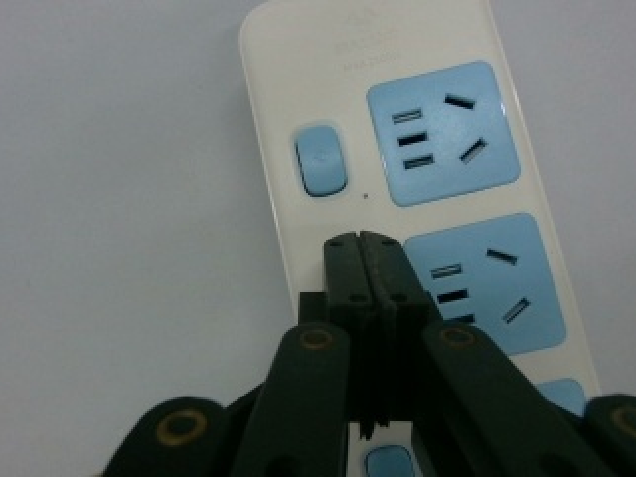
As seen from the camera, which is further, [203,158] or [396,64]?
[203,158]

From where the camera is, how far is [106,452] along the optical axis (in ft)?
0.459

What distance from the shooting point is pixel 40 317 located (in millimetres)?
147

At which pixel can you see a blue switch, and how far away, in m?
[318, 158], 0.114 m

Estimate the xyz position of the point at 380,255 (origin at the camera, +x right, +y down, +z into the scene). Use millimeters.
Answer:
(13, 3, 87)

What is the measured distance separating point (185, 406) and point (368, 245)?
0.051 metres

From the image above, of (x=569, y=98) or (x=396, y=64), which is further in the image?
(x=569, y=98)

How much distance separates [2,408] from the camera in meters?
0.144

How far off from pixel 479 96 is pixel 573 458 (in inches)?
3.59

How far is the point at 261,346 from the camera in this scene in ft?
0.459

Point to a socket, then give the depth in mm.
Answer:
[444,136], 112 mm

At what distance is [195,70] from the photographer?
0.503 feet

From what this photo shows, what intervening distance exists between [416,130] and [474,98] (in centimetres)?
1.7

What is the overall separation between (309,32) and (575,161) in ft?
0.309

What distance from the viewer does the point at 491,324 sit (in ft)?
0.349

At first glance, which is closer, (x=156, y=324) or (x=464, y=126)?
(x=464, y=126)

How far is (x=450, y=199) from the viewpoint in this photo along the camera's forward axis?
11.0 cm

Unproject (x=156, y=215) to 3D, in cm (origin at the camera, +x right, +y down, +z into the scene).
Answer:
(-5.6, -0.8, 14.8)

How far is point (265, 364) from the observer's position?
139mm
